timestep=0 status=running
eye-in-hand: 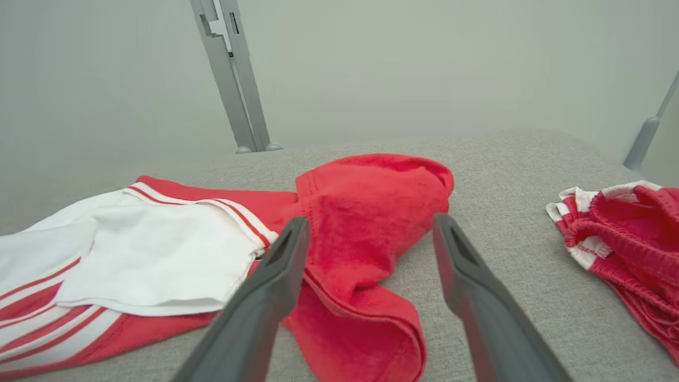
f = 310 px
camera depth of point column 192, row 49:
24 inches.
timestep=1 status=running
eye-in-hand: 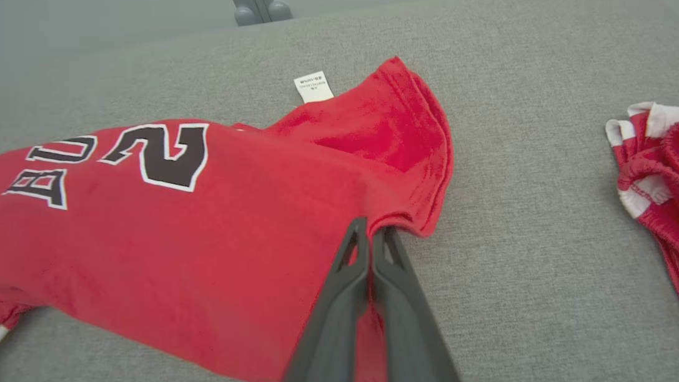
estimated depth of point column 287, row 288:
6 inches.
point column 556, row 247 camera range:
7 inches.
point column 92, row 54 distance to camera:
14 inches.
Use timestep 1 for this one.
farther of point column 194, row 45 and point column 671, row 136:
Point column 194, row 45.
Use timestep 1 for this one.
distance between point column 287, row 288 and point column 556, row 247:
6 inches.
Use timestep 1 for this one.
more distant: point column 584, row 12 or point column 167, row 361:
Point column 584, row 12.
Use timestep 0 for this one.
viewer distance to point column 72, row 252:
9 inches.
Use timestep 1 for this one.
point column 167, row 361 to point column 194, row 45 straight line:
12 inches.
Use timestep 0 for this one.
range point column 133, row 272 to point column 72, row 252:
3 inches.
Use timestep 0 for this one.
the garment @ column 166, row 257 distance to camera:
9 inches.
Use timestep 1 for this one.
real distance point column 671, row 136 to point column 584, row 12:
7 inches.
